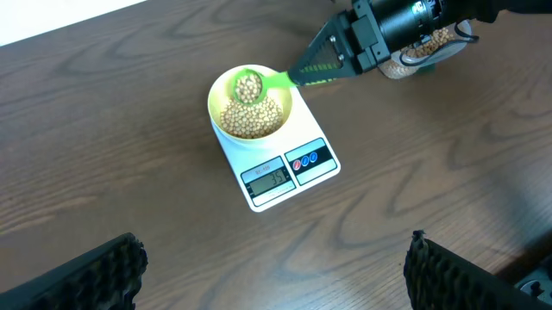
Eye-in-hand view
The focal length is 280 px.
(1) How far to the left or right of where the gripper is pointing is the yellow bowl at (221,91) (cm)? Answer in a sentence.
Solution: The lateral shift required before the jaws line up with the yellow bowl at (221,91) is 8.3cm left.
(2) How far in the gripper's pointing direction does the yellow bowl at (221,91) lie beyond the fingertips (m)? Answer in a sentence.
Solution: To be level with the yellow bowl at (221,91), the gripper must still advance 0.336m.
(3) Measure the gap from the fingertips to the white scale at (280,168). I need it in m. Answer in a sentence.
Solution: The straight-line distance between the gripper tips and the white scale at (280,168) is 0.326m.
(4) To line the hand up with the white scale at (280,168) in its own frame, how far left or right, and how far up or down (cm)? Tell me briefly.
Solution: You'd move 0.4cm right and 13.1cm down.
